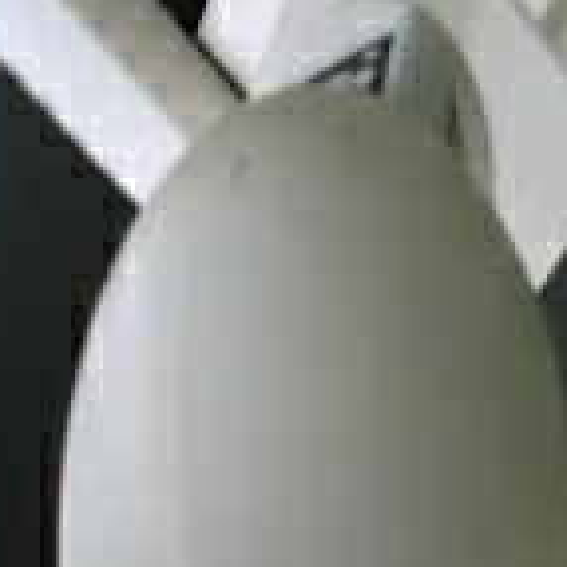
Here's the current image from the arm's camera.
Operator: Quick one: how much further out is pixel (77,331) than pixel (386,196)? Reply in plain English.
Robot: From the viewpoint, pixel (77,331) is farther than pixel (386,196) by approximately 18.1 centimetres.
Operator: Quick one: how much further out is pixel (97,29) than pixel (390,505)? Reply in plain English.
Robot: From the viewpoint, pixel (97,29) is farther than pixel (390,505) by approximately 11.1 centimetres.
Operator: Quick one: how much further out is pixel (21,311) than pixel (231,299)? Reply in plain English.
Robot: From the viewpoint, pixel (21,311) is farther than pixel (231,299) by approximately 18.5 centimetres.
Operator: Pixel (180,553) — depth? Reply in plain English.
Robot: From the lens, pixel (180,553) is about 6.8 centimetres away.
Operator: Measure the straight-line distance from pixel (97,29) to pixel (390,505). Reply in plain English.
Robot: A straight line from pixel (97,29) to pixel (390,505) would be 13.7 centimetres long.
